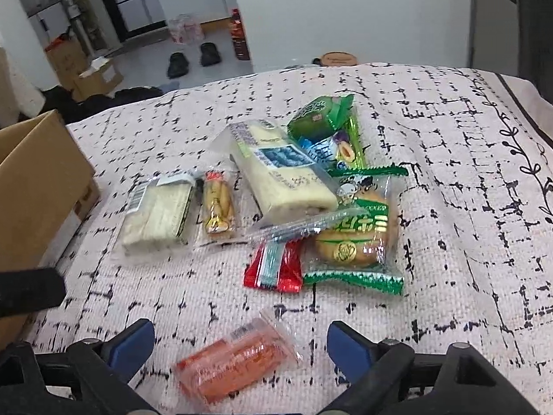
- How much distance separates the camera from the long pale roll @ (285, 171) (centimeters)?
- 18.1 centimeters.
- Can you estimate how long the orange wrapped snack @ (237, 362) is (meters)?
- 0.064 meters.
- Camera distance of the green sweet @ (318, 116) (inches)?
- 8.6 inches.
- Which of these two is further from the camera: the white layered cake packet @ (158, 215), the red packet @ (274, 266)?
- The white layered cake packet.
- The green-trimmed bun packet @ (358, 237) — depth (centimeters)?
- 16.7 centimeters.
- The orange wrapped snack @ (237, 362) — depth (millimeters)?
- 151 millimeters.
